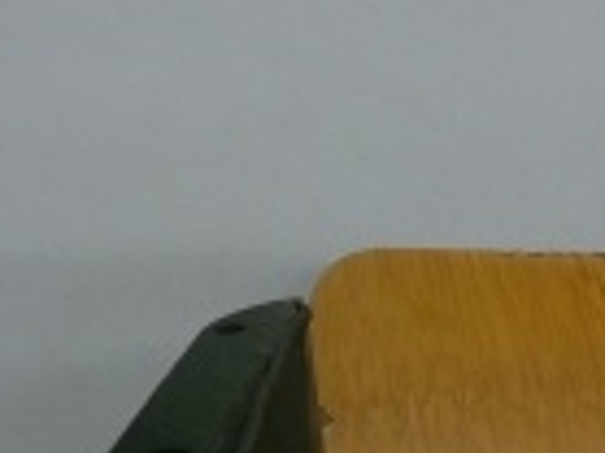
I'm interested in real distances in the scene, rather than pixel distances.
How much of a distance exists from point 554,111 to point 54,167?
0.10 m

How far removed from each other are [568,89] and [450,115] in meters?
0.03

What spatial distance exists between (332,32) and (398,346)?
8.4cm

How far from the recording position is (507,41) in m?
0.21

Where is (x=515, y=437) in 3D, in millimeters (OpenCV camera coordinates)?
(30, 30, 130)

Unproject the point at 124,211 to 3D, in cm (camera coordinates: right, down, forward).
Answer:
(-2.8, -0.2, 16.1)

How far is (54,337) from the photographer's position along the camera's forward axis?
0.475ft

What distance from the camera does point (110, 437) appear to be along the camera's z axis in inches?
5.34

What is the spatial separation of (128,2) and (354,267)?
0.268 feet

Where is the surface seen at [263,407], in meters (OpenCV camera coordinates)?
(-0.003, 0.015, 0.081)

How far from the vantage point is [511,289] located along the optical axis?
14.6cm

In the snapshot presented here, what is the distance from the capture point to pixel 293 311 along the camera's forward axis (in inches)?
3.78

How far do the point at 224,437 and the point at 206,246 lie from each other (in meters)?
0.09

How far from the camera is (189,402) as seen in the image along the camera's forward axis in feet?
0.26

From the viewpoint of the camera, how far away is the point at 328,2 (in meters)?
0.20

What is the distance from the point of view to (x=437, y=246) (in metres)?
0.17

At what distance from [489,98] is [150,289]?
0.08 metres

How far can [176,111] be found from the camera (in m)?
0.18
